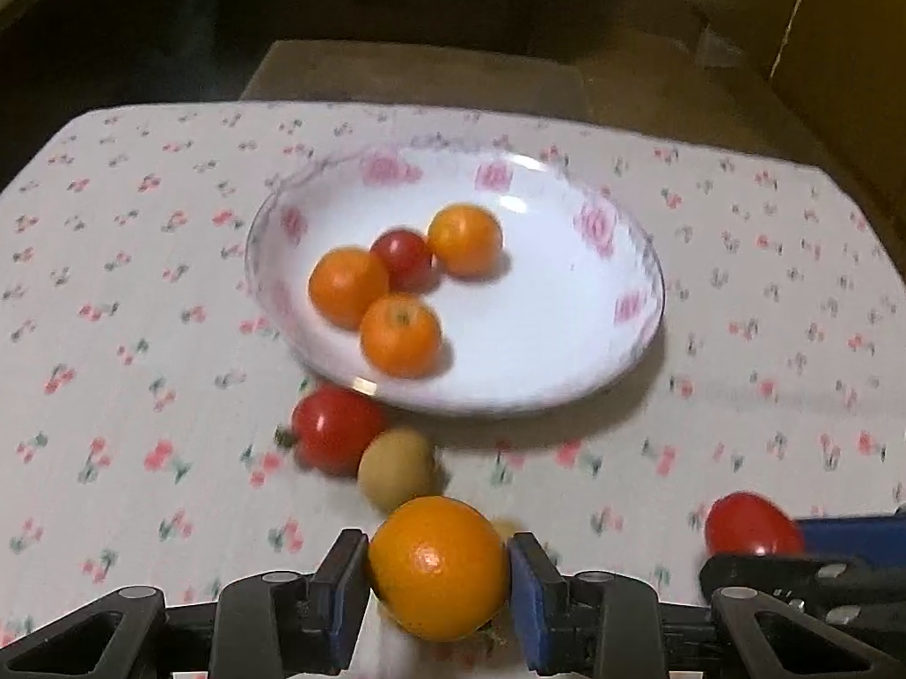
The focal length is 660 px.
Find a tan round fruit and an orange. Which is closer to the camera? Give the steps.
Tan round fruit: pixel (398, 468), depth ≈ 22.3 cm
Orange: pixel (436, 558), depth ≈ 13.8 cm
Depths: 13.8 < 22.3
Closer: orange
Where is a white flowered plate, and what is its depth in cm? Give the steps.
Pixel: (568, 313)
Edge pixels: (247, 242), (660, 317)
Span in the image = √((660 - 247)² + (317 - 242)²) = 420 px
True span ≈ 18.1 cm
Distance from the camera = focal length · true span / span in the image = 660 · 18.1 / 420 = 28.4 cm
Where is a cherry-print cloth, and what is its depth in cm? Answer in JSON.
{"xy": [60, 435], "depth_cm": 23.5}
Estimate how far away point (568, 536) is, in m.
0.24
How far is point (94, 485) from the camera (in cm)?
22.5
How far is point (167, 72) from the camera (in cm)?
78.1
